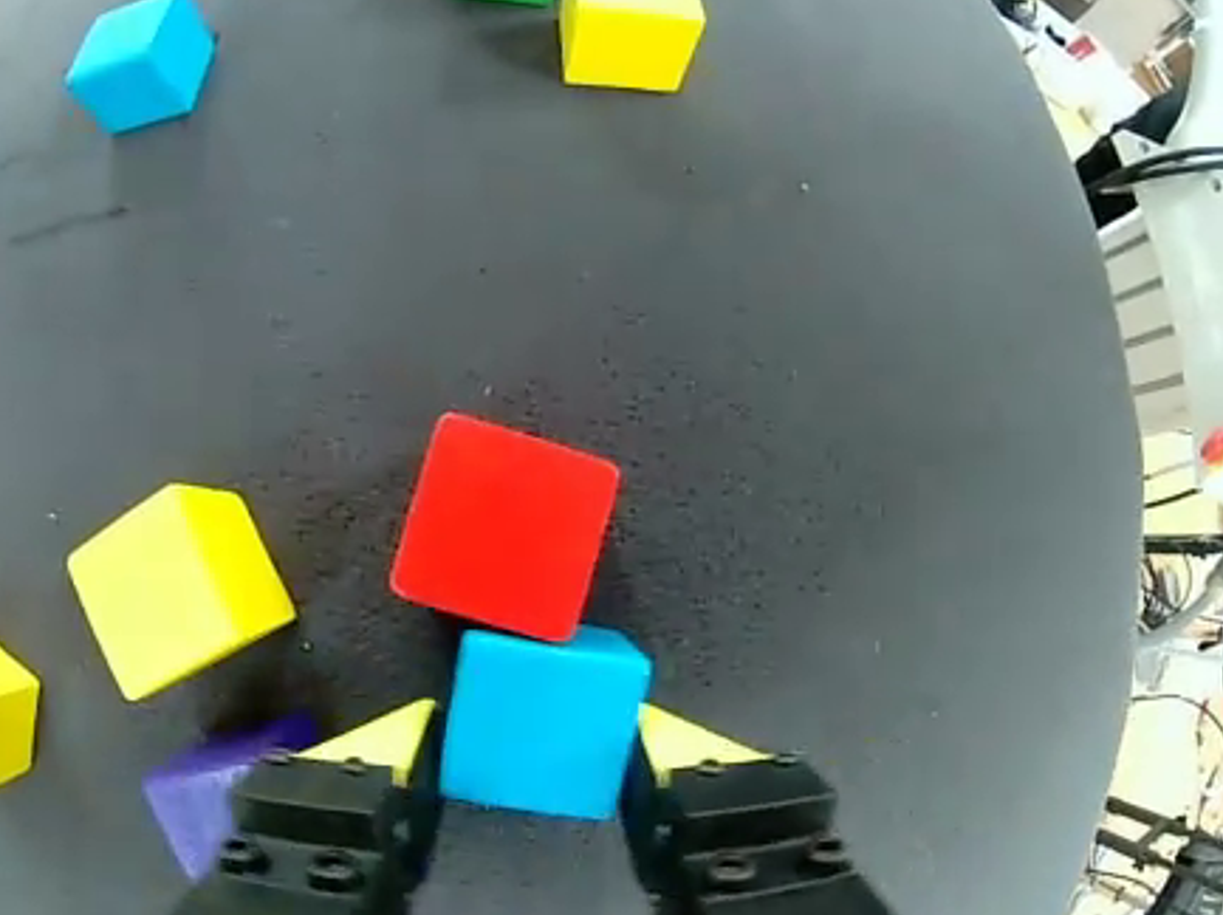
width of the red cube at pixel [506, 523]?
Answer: approx. 3.1 cm
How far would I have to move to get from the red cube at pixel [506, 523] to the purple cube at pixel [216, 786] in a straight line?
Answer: approx. 7.1 cm
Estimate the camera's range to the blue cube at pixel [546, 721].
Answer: approx. 9.0 cm
